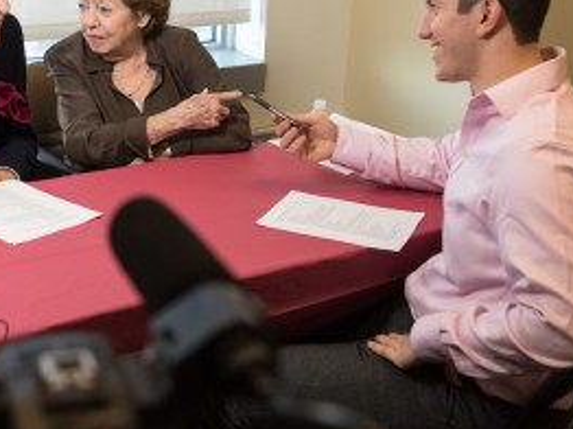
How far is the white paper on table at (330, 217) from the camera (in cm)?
209.4
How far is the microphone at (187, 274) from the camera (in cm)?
61.5
